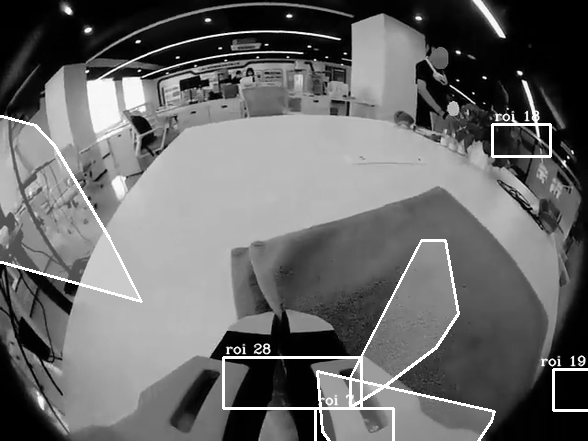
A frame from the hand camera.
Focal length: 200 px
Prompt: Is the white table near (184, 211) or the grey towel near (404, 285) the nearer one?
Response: The grey towel is the nearer one.

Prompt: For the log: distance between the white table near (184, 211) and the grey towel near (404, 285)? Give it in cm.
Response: My estimate is 26 centimetres.

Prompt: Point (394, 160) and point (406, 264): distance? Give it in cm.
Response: ~31 centimetres

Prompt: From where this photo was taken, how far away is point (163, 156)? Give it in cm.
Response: Roughly 41 centimetres.

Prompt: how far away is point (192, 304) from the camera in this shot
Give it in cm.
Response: I'd estimate 13 centimetres.

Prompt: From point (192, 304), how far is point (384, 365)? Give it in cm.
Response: The distance is about 15 centimetres.

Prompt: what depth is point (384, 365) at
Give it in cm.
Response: Estimated at 9 centimetres.

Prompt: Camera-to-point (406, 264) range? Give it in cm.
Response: Roughly 15 centimetres.

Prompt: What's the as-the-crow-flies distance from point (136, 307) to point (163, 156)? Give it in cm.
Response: Straight line: 43 centimetres.

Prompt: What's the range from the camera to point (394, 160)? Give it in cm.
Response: Somewhere near 37 centimetres.

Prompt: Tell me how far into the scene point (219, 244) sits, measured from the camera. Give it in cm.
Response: 19 centimetres or so.

